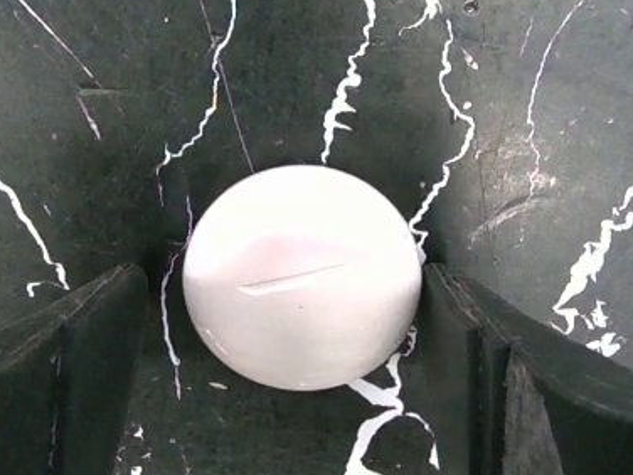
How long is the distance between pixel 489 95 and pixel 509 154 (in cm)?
1.4

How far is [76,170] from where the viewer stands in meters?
0.142

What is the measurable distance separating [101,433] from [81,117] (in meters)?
0.064

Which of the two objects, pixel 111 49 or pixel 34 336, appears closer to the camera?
pixel 34 336

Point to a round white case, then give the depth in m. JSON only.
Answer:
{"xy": [303, 277], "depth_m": 0.133}

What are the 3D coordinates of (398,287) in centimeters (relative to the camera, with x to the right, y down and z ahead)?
(1.7, 1.0, 13.7)

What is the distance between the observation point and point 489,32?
130 mm

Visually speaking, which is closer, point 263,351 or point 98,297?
point 98,297

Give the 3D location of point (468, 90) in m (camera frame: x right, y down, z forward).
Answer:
(0.031, -0.030, 0.135)

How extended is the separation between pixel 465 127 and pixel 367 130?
20 mm

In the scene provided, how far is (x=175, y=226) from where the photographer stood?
0.148m

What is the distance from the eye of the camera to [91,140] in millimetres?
139

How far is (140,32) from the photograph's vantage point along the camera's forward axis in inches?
5.13

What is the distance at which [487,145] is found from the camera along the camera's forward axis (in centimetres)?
14.0

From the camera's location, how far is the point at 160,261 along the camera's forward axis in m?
0.151

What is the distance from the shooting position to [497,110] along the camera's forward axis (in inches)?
5.37

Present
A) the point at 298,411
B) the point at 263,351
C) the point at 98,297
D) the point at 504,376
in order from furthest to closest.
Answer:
the point at 298,411
the point at 263,351
the point at 98,297
the point at 504,376

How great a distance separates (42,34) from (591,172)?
0.387 feet
